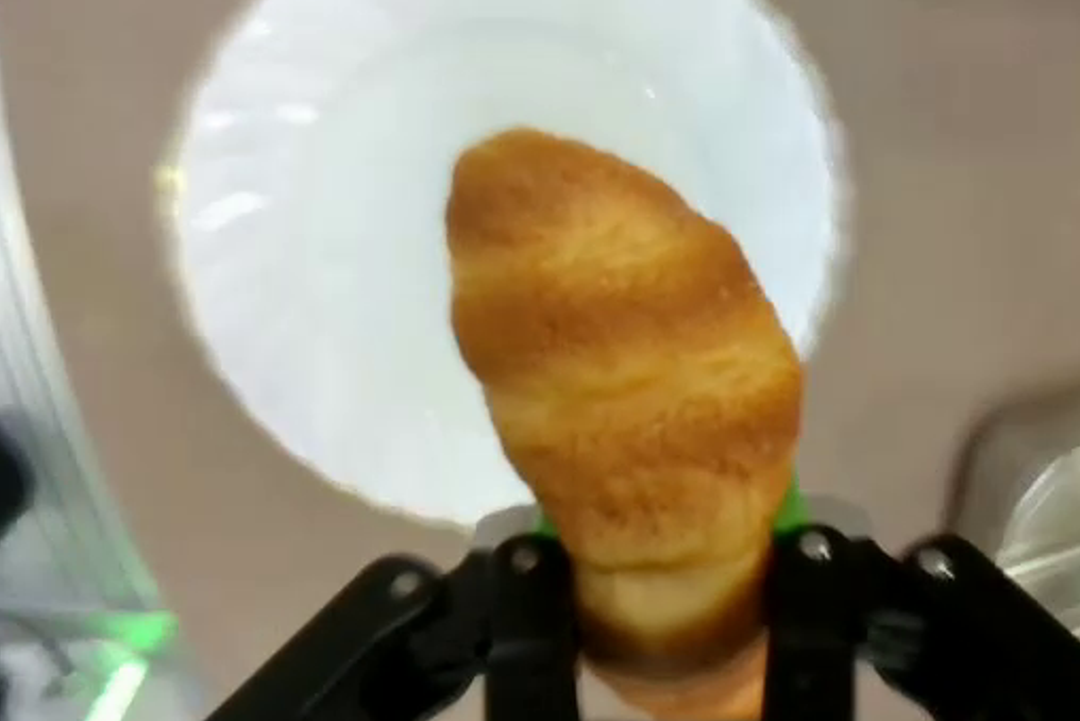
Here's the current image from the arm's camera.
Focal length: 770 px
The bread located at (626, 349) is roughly 4.3 cm across.
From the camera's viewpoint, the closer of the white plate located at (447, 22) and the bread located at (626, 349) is the bread.
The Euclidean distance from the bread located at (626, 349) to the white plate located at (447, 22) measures 15.6 cm.
